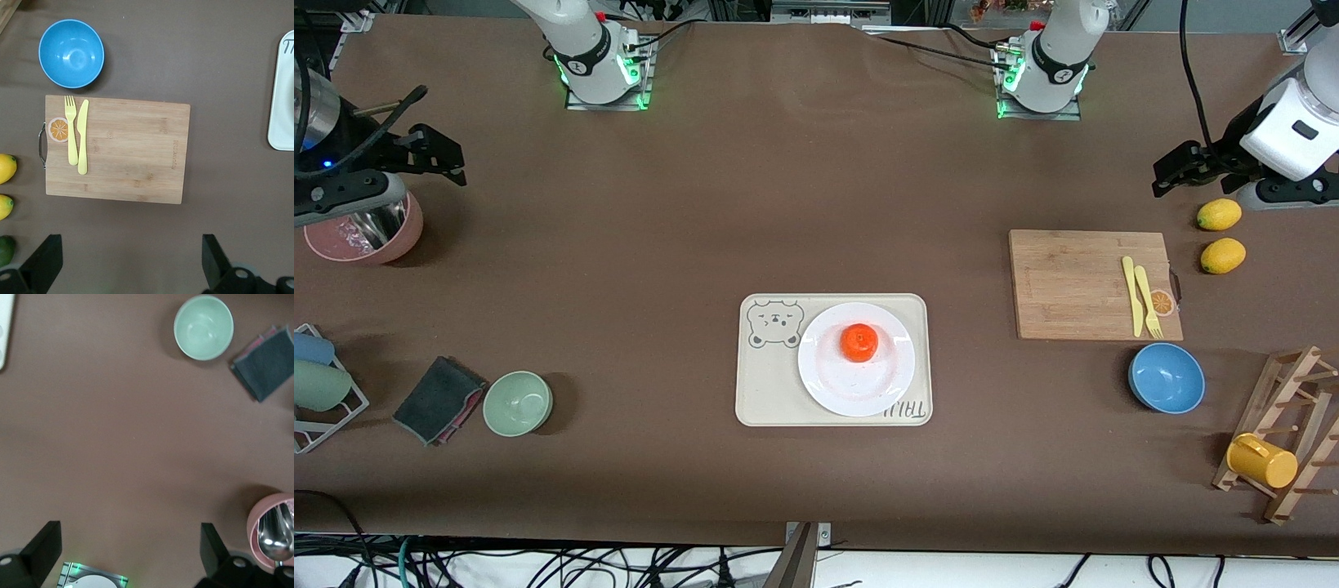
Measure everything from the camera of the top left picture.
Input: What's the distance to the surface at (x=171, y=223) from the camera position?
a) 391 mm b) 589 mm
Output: b)
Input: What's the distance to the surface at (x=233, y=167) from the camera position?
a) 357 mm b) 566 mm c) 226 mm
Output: b)
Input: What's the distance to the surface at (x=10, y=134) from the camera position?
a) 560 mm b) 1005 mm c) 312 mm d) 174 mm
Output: a)
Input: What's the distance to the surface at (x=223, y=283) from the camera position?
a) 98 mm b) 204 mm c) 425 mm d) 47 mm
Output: a)
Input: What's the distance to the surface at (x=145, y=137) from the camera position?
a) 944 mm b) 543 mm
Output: b)
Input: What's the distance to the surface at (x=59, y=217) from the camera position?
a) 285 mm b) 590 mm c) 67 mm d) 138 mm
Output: b)
